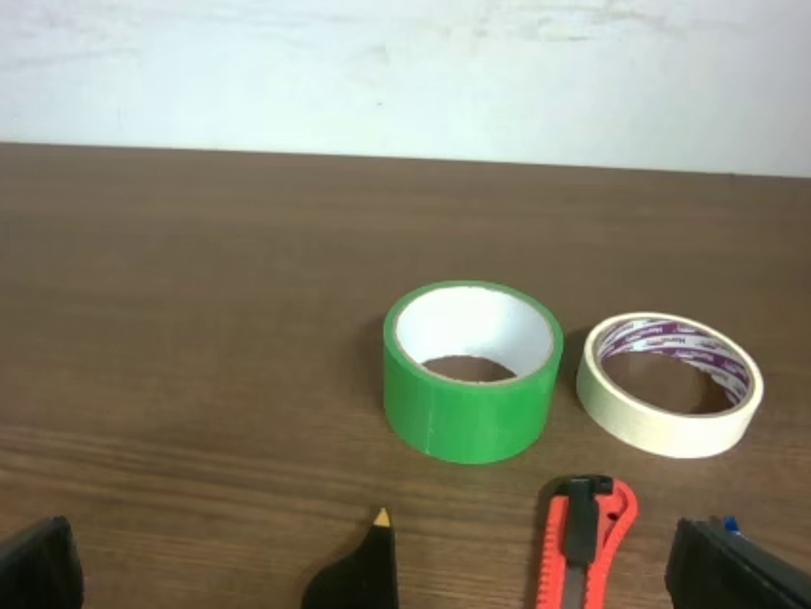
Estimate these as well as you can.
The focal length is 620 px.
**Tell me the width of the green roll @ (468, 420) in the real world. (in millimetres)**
Somewhere near 82 millimetres.

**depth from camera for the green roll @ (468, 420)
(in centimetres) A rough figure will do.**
The green roll @ (468, 420) sits about 29 centimetres away.

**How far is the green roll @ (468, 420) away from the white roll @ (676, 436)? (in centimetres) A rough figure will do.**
It comes to 11 centimetres.

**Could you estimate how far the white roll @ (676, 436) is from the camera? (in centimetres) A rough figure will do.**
About 30 centimetres.

